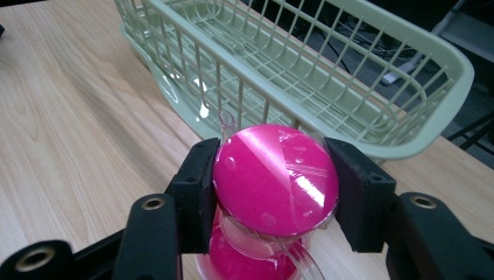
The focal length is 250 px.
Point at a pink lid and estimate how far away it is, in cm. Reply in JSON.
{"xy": [275, 177], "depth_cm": 8.3}
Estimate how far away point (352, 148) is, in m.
0.093
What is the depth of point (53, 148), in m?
0.289
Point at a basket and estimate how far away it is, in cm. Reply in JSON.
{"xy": [275, 61], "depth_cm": 41.2}
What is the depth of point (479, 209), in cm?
33.4
